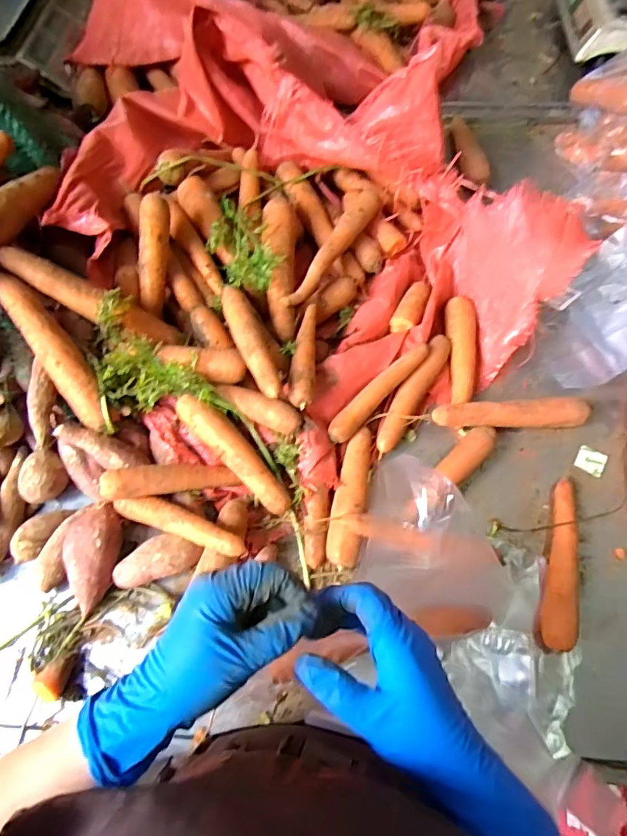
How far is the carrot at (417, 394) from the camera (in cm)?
59.0
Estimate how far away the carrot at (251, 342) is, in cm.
56.2
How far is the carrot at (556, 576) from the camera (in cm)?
50.8
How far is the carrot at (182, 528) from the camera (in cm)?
50.4
